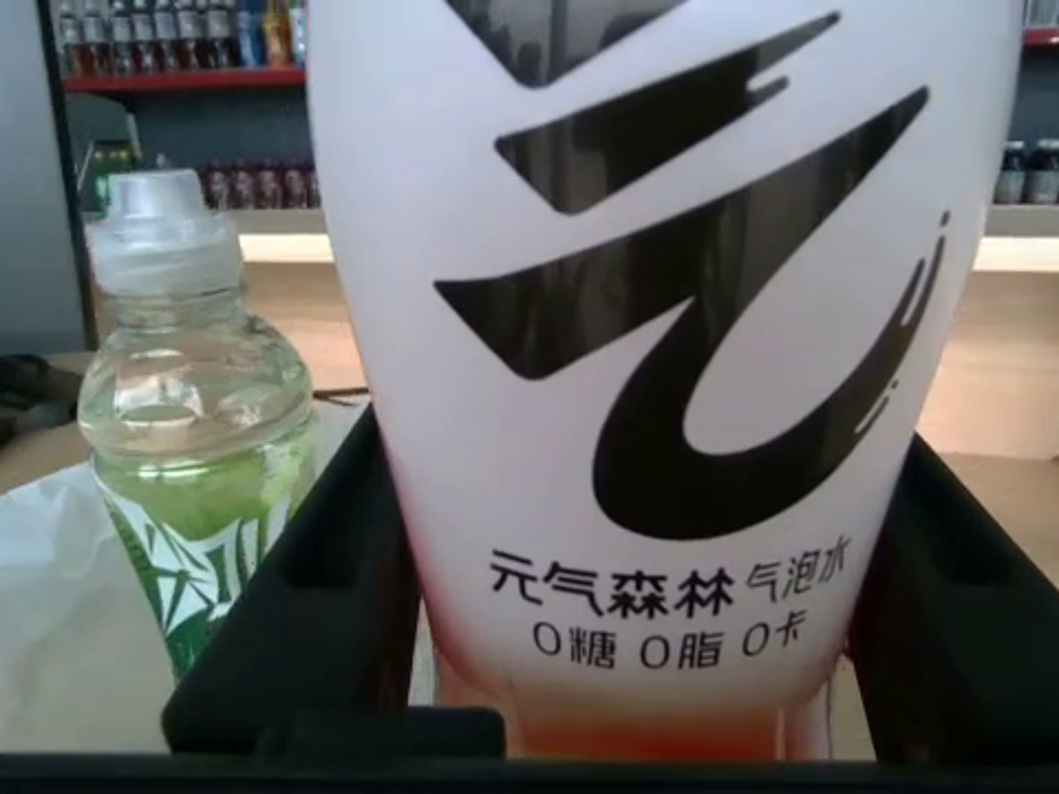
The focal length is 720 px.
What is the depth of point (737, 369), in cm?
6.0
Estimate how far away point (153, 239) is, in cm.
19.3
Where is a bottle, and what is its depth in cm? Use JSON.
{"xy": [197, 387], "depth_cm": 19.6}
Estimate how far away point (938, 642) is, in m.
0.072
